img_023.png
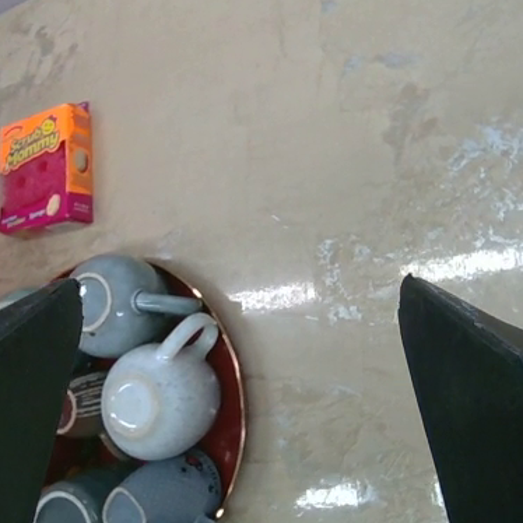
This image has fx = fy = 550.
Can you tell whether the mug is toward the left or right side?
Left.

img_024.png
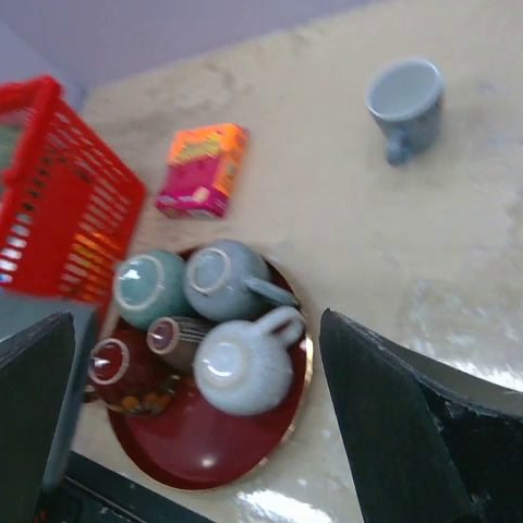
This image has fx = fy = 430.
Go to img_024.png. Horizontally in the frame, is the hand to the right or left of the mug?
Left.

